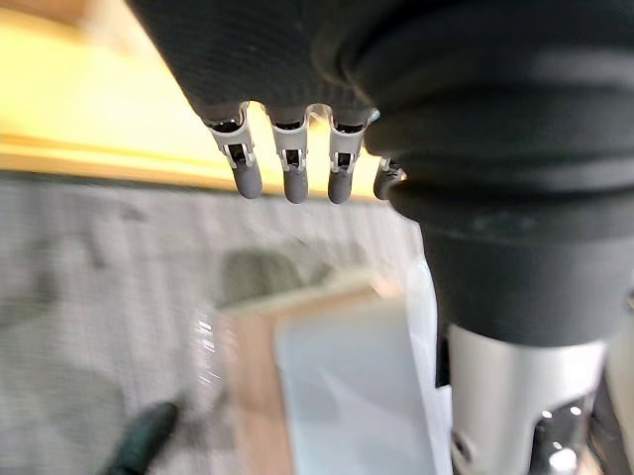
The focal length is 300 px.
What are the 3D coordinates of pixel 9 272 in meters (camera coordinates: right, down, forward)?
(-0.447, 0.035, 0.416)

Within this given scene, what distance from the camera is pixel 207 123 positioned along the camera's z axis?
4.73 inches

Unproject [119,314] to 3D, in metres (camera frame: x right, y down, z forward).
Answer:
(-0.342, 0.111, 0.495)

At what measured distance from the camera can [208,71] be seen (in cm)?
7.6

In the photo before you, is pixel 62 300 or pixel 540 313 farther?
pixel 62 300

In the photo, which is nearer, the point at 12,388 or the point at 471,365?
the point at 471,365

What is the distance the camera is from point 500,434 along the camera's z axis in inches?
2.39

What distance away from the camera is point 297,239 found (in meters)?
0.788

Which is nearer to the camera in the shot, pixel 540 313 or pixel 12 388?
pixel 540 313

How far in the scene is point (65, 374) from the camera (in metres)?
0.439

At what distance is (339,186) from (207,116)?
82mm

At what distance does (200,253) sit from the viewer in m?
0.601

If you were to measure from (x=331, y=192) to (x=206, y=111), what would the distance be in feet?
0.299

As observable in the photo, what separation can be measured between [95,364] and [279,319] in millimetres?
290

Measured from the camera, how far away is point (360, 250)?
0.958 metres

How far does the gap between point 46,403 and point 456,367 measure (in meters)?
0.588

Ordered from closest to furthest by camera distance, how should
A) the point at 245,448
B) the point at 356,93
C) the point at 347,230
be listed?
the point at 356,93 → the point at 245,448 → the point at 347,230

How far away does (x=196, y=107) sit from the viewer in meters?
0.098

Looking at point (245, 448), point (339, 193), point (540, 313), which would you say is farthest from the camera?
point (245, 448)

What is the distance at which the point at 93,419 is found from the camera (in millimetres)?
451

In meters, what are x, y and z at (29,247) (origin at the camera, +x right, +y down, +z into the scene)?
(-0.435, 0.000, 0.434)

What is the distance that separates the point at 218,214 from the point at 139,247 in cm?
16.7
